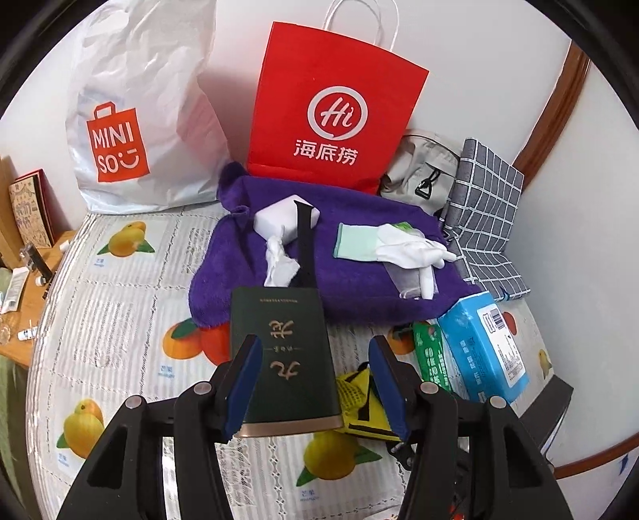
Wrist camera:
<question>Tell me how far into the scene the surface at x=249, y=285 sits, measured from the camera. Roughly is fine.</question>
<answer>That's 25 centimetres.</answer>
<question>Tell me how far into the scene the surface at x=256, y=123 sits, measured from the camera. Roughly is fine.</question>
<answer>That's 28 centimetres.</answer>
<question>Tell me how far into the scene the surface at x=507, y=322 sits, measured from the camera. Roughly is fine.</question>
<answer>That's 36 centimetres.</answer>
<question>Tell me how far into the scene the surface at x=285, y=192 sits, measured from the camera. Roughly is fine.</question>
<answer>That's 36 centimetres.</answer>
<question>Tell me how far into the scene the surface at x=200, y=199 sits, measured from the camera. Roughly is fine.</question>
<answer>That's 31 centimetres.</answer>
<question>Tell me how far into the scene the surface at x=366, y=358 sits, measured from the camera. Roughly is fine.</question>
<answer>That's 26 centimetres.</answer>
